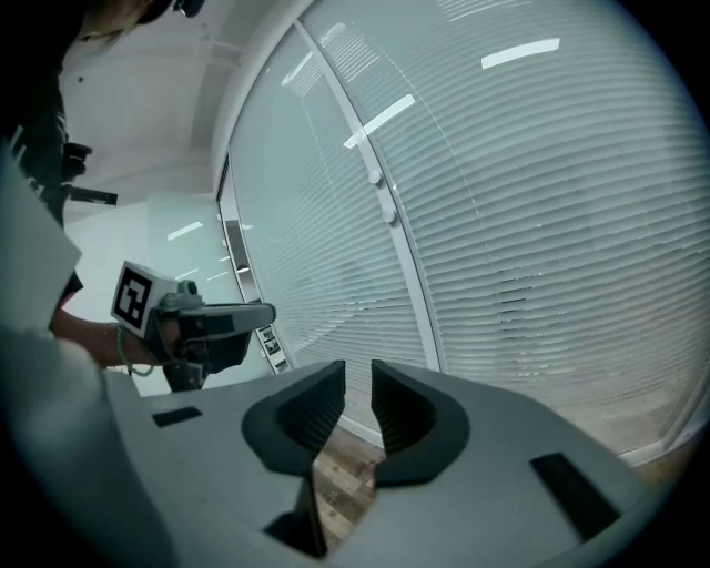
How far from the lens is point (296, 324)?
971 mm

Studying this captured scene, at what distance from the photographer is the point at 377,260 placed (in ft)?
1.539

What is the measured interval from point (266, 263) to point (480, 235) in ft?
3.674

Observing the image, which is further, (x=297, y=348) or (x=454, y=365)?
(x=297, y=348)

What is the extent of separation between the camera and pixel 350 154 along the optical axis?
0.426 metres

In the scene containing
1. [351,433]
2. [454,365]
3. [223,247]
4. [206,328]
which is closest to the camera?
[206,328]

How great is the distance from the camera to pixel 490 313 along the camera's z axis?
0.312 meters

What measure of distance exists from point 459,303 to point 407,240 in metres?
0.195

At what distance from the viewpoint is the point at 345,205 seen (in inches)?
19.25

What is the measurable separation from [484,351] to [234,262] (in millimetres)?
2685

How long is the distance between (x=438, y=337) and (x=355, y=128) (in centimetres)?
62.7

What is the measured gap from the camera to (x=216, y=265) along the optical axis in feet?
6.155

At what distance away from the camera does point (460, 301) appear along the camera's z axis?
0.351m

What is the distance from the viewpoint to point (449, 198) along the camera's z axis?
313mm

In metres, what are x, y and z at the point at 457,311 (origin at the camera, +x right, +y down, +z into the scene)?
(0.242, 0.072, 0.361)

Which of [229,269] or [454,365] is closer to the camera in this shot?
[454,365]

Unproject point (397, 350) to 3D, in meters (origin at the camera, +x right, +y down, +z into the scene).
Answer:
(0.134, 0.222, 0.506)

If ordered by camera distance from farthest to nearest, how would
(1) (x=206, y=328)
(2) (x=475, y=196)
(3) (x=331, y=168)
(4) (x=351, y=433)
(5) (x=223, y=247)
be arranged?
1. (5) (x=223, y=247)
2. (4) (x=351, y=433)
3. (3) (x=331, y=168)
4. (2) (x=475, y=196)
5. (1) (x=206, y=328)

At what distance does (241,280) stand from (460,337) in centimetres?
255.9

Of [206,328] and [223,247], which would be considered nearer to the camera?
[206,328]

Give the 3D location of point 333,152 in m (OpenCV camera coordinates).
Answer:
(-0.072, -0.412, 0.458)

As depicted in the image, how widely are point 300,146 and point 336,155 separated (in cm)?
23.0

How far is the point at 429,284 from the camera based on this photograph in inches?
15.22
